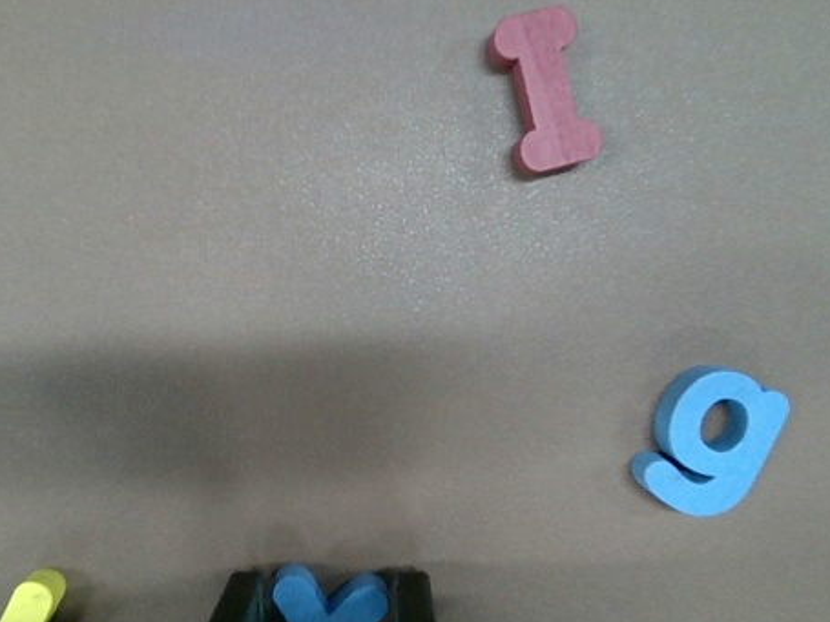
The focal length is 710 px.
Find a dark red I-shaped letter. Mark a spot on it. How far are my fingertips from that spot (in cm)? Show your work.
Where the fingertips would meet: at (329, 610), depth ≈ 16.4 cm
Dark red I-shaped letter: at (528, 41), depth ≈ 14.3 cm
Forward = object depth - fingertip depth = 14.3 - 16.4 = -2.1 cm
Right of the fingertips ≈ 4.2 cm
Down from the fingertips ≈ -12.3 cm
Distance = sqrt(forward^2 + right^2 + down^2) = sqrt((-2.1)^2 + 4.2^2 + (-12.3)^2) = 13.2 cm
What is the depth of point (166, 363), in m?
0.152
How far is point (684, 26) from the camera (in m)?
0.150
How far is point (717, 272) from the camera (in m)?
0.155
